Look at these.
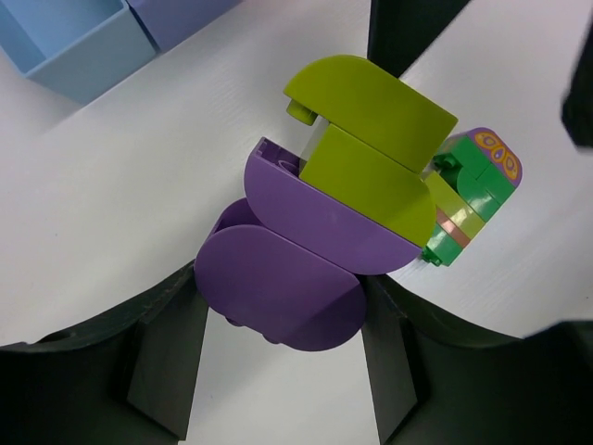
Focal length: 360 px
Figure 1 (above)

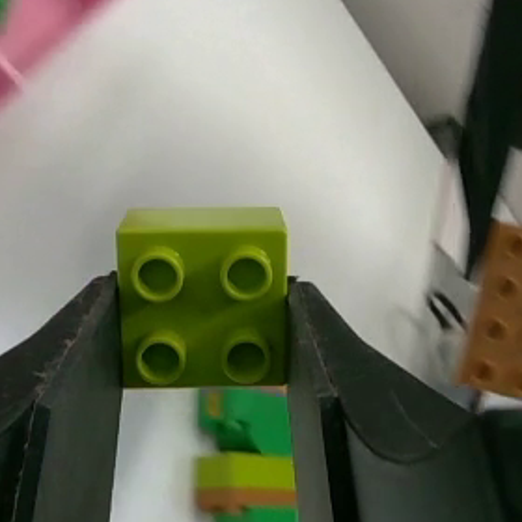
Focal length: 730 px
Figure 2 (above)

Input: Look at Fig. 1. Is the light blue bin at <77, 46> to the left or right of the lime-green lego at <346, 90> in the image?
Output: Left
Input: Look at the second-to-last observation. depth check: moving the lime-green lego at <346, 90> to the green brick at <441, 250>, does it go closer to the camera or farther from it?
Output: Farther
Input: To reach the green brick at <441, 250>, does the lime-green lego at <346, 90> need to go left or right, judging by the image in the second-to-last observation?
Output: Right
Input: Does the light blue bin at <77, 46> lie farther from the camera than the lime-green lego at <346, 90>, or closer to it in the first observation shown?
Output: Farther
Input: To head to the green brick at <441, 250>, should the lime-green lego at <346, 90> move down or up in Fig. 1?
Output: Down
